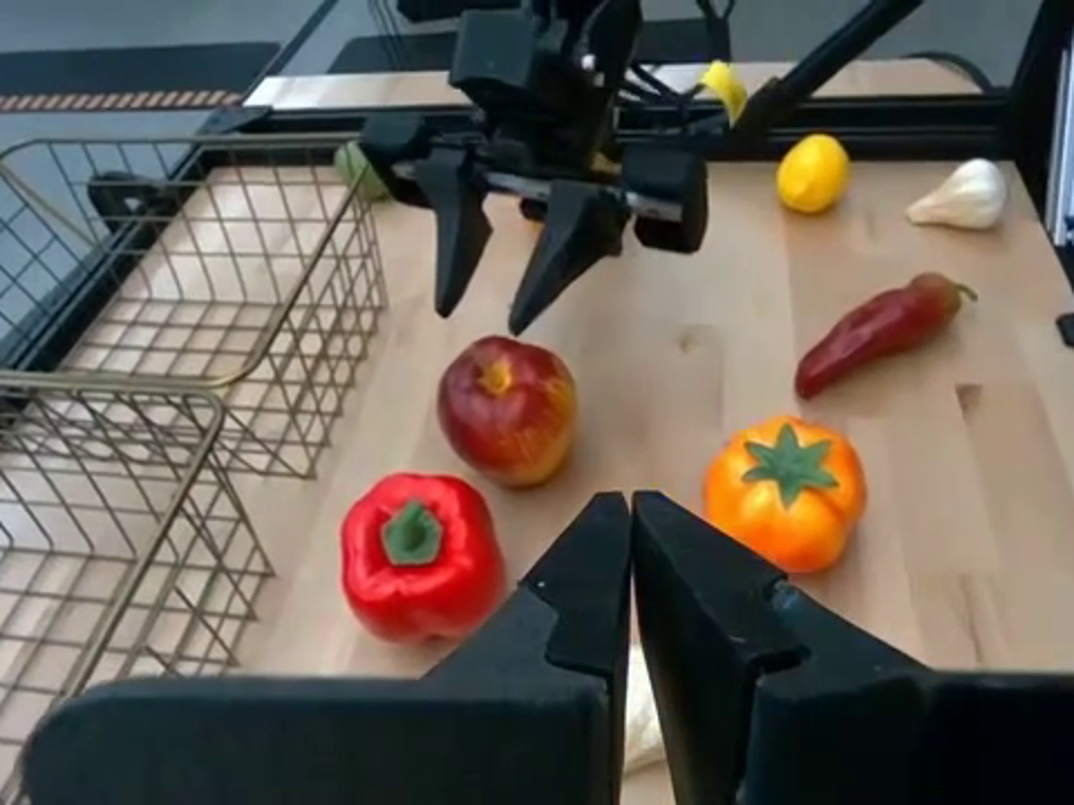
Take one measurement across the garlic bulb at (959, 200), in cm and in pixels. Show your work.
Physical size ≈ 4.8 cm
Edges: (944, 181), (983, 230)
Apparent size = sqrt((983 - 944)^2 + (230 - 181)^2) = 63 px
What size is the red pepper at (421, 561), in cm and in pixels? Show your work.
Physical size ≈ 7.3 cm
Edges: (418, 476), (425, 637)
Apparent size = sqrt((425 - 418)^2 + (637 - 476)^2) = 161 px
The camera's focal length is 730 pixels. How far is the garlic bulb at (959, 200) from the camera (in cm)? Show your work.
Depth = focal length * physical size / apparent size = 730 * 4.8 / 63 = 55.6 cm
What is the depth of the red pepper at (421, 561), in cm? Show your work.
Depth = focal length * physical size / apparent size = 730 * 7.3 / 161 = 33.1 cm
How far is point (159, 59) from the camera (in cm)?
297.2
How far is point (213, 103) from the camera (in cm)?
267.9
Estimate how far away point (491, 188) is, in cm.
39.5
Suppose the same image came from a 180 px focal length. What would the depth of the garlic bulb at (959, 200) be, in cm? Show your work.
Depth = focal length * physical size / apparent size = 180 * 4.8 / 63 = 13.7 cm
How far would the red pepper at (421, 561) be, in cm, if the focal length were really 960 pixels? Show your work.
Depth = focal length * physical size / apparent size = 960 * 7.3 / 161 = 43.5 cm
